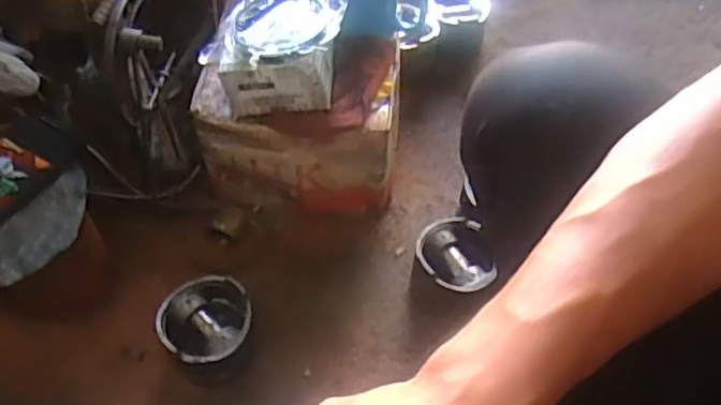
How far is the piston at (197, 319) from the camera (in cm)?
71.9
